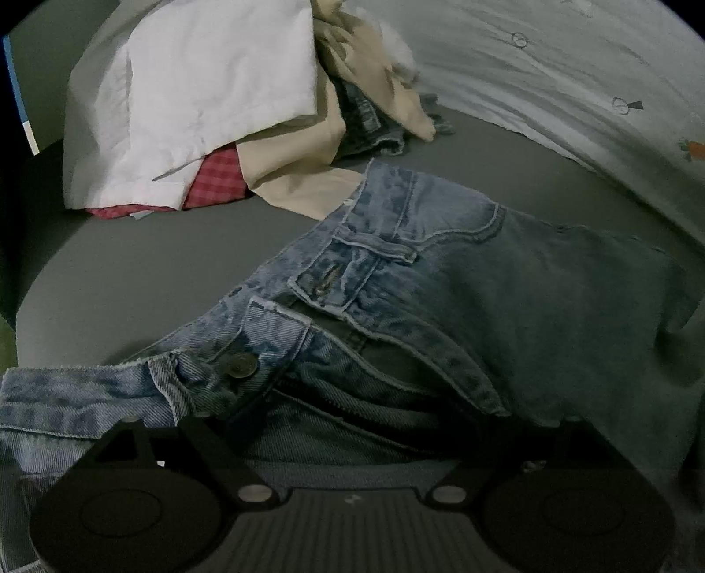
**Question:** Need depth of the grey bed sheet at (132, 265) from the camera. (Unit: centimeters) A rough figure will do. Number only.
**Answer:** 24

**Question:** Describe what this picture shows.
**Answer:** A black two-fingered gripper is over a pair of blue jeans on a grey surface, with a pile of white, beige, red checked and dark fabric items behind and a pale patterned cloth at the upper right.

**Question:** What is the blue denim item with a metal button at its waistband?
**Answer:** A pair of jeans

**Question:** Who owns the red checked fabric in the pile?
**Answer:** Can't tell from the photo

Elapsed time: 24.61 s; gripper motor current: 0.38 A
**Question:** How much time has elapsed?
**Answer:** 24.61 seconds have elapsed.

